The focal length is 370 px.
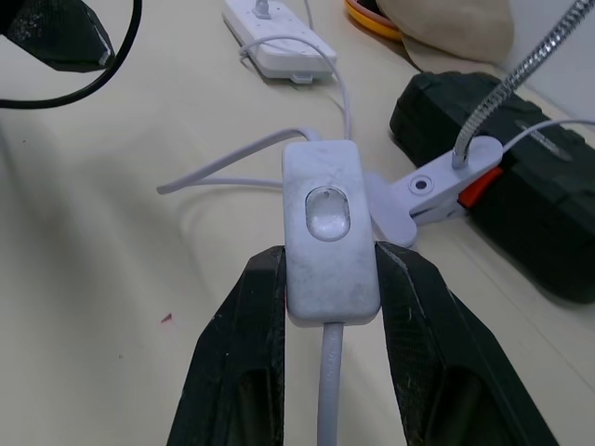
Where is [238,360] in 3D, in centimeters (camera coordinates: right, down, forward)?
(-0.9, 2.3, 6.1)

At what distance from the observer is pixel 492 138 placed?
27.2 cm

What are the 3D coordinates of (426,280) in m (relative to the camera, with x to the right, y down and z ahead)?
(0.027, 0.011, 0.073)

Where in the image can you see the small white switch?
(331, 231)

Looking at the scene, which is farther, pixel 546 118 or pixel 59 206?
pixel 546 118

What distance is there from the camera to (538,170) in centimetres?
26.9

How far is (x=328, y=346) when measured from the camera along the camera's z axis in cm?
9.1

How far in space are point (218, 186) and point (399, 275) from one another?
0.706ft

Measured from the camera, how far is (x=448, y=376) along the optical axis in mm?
59

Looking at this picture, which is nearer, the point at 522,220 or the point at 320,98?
the point at 522,220

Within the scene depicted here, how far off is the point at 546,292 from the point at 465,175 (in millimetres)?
119

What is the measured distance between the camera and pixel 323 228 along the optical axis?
9.6 cm

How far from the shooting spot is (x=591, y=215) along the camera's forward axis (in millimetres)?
248

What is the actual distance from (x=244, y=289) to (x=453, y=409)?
0.142ft

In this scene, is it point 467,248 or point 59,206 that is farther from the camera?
point 467,248

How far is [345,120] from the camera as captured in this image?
38.1 cm

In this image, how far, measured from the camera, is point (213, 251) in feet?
0.779

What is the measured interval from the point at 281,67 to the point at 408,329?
1.221ft

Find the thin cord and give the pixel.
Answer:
(329, 395)
